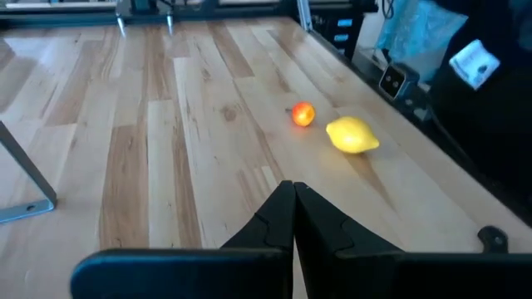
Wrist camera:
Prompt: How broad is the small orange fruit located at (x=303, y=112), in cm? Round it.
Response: about 3 cm

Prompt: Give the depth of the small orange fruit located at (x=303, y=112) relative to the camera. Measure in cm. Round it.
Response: about 36 cm

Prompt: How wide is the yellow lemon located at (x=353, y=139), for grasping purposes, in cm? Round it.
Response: about 5 cm

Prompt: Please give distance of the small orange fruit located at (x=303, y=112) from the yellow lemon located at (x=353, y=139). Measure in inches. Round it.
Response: about 3 in

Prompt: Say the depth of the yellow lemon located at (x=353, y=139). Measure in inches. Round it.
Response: about 12 in

